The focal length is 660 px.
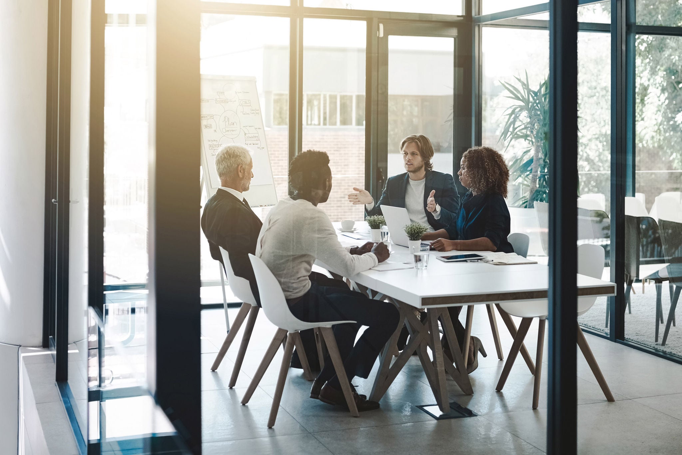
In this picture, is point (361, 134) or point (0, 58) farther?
point (0, 58)

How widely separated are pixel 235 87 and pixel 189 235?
22.2 inches

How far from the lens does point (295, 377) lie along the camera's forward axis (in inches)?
115

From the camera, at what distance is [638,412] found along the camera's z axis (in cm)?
250

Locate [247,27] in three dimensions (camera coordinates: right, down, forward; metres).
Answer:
(-0.32, -0.69, 2.27)

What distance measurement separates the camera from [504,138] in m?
2.39

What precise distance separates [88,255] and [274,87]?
5.51 feet

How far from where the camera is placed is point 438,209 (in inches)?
111

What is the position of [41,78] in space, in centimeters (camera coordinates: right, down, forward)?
(-221, -109, 488)

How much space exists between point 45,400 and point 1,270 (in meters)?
1.57

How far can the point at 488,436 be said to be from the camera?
8.80ft

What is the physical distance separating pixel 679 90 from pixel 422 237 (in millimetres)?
1307

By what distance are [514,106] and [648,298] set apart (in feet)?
4.12

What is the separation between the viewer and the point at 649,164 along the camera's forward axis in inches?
121

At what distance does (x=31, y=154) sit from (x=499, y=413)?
3.89m

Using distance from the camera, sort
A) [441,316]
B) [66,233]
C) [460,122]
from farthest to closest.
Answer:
[66,233] > [441,316] > [460,122]

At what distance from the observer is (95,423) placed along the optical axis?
2842 mm

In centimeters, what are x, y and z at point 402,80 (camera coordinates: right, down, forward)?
(24, -57, 258)

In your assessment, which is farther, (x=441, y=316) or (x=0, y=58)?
(x=0, y=58)

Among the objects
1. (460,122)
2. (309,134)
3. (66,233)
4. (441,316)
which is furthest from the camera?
(66,233)

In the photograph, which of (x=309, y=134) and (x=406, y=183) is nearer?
(x=309, y=134)

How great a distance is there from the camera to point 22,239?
16.2 ft

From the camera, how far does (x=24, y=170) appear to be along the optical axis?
489cm
